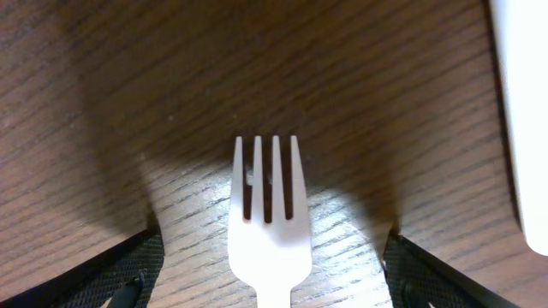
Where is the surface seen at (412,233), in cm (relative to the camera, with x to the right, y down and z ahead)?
(4.7, 2.7, 9.3)

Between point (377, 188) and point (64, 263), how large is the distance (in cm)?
11.4

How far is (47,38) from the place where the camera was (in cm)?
7.0

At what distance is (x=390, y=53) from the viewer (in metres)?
0.070

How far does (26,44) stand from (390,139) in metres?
0.100

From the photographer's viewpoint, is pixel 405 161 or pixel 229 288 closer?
pixel 405 161

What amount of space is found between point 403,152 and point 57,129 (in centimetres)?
10.1

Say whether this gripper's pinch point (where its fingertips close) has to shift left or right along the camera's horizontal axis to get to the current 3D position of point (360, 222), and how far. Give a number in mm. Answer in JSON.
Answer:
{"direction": "right", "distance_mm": 30}

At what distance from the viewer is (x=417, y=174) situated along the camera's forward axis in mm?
84

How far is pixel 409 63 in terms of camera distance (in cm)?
7.1

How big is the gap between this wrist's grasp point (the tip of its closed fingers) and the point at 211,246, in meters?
0.021

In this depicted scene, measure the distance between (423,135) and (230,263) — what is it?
7.0cm

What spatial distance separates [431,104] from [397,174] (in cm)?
2.2

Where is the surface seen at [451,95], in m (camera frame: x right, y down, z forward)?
(0.048, -0.015, 0.074)

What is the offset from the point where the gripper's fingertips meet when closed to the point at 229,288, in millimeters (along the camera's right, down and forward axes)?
(-16, 17, 10)

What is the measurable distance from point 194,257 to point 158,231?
0.053ft

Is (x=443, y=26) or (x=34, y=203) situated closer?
(x=443, y=26)

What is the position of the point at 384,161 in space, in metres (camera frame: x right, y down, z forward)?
(0.033, 0.003, 0.082)

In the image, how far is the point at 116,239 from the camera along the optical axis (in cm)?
9.6

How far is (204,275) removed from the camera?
102 millimetres

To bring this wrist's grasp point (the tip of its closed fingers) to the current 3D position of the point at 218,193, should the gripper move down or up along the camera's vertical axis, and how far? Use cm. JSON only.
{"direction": "up", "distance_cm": 2.2}

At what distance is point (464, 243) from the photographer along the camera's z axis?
9.4 cm

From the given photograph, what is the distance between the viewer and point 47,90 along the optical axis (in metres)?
0.075

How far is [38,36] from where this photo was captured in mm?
69
